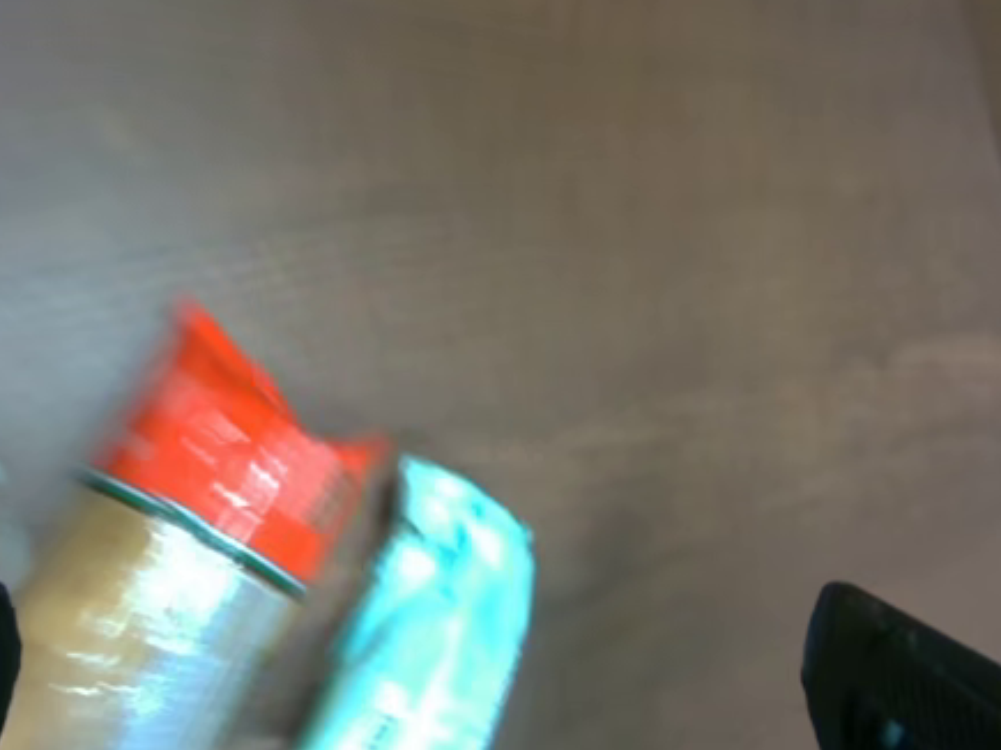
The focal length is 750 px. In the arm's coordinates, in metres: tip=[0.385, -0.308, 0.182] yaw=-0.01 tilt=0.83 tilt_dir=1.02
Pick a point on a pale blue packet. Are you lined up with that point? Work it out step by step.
Pale blue packet: pixel (426, 649)
Spot straight below the gripper: (152, 571)
Error right in the picture ≈ 0.101 m
Error up in the picture ≈ -0.029 m
Picture right, in the arm's axes = (cos(yaw), sin(yaw)) = (cos(-0.01), sin(-0.01)) = (1.000, -0.010)
Picture up, in the arm's axes = (-sin(yaw), cos(yaw)) = (0.010, 1.000)
Move = error right × picture right + error up × picture up = 0.101 × (1.000, -0.010) + (-0.029) × (0.010, 1.000) = (0.101, -0.030) m
New position = tip + move = (0.385, -0.308) + (0.101, -0.030) = (0.486, -0.338) m
Length of the move = √(0.101² + (-0.030)²) = 0.105 m
Lined up (within 0.02 m)? 0.105 ≥ 0.02, so no
